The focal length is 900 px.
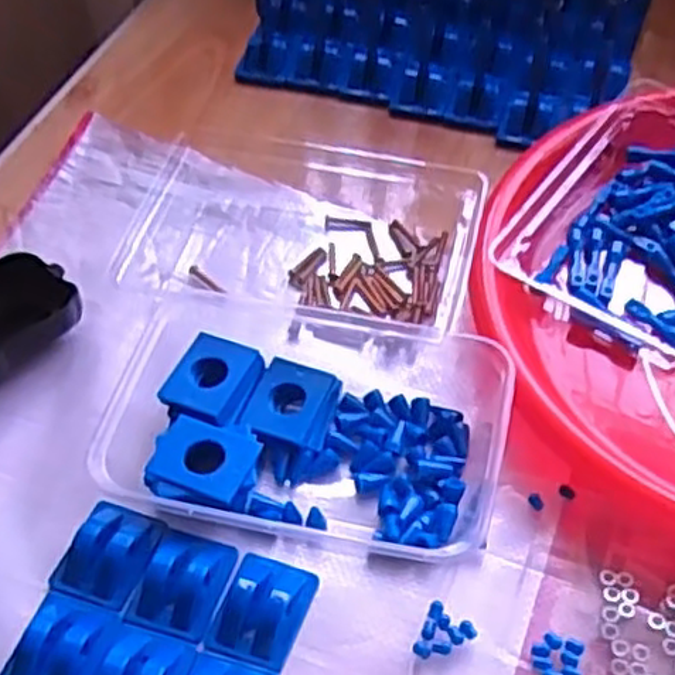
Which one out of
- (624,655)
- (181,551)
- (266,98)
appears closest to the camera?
(624,655)

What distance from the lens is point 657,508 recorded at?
38.7 centimetres

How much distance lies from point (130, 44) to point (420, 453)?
386 mm

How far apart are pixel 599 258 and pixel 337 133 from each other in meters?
0.194

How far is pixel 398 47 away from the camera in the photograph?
606mm

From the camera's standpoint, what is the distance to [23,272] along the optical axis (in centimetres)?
46.6

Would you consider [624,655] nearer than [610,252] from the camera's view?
Yes

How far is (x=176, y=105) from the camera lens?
0.598 m

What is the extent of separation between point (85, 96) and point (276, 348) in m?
0.258

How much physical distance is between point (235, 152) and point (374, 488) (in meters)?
0.261

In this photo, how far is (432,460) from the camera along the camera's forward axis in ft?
1.313

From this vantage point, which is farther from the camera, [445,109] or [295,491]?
[445,109]

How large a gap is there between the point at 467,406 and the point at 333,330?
0.272ft

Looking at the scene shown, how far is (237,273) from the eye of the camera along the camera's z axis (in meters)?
0.494

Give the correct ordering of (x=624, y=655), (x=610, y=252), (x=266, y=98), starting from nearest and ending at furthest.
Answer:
(x=624, y=655)
(x=610, y=252)
(x=266, y=98)

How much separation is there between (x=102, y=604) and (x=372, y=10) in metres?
0.427

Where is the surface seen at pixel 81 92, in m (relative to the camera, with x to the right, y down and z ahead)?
(-0.164, -0.156, 0.611)

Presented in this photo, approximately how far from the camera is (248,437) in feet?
1.310

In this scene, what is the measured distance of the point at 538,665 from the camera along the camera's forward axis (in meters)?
0.341

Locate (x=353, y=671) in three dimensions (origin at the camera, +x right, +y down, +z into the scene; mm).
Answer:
(6, 133, 349)

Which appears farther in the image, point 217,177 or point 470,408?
point 217,177

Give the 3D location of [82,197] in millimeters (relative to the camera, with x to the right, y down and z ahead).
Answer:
(-146, -79, 540)

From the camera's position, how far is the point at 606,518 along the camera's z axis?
38.6 cm
